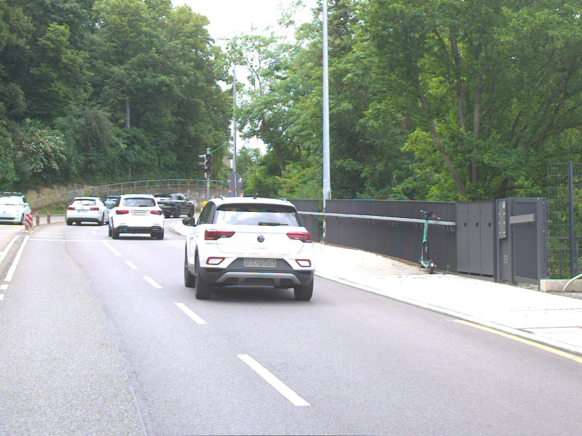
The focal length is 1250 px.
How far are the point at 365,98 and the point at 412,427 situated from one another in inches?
1427

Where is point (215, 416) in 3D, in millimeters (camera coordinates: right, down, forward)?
(-533, 1391, 8788)

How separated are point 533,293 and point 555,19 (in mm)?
5959

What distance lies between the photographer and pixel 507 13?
25.3m

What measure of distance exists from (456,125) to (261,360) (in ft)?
52.0

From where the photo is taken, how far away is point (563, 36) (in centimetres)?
2350

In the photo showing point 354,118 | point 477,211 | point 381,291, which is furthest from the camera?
point 354,118

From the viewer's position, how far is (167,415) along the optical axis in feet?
28.6

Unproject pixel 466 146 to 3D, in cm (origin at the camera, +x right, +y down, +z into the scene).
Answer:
(386, -157, 2749)

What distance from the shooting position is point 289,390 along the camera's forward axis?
32.9 ft

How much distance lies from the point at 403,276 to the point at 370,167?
19837mm

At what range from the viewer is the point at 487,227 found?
23.6m

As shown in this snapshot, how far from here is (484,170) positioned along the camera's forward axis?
2629cm

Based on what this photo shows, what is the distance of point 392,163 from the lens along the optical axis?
50281mm

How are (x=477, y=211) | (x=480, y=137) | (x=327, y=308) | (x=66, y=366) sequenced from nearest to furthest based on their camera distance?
(x=66, y=366), (x=327, y=308), (x=477, y=211), (x=480, y=137)

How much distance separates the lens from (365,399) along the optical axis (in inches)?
383

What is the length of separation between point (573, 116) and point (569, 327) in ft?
38.2

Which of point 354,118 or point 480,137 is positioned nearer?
point 480,137

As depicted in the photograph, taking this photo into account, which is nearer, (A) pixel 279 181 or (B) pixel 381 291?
(B) pixel 381 291

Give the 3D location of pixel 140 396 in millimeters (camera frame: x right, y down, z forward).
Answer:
(-1146, 1360, 9517)

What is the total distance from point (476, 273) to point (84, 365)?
14.7 meters

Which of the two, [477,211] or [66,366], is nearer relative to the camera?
[66,366]

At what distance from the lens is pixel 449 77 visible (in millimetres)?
28789
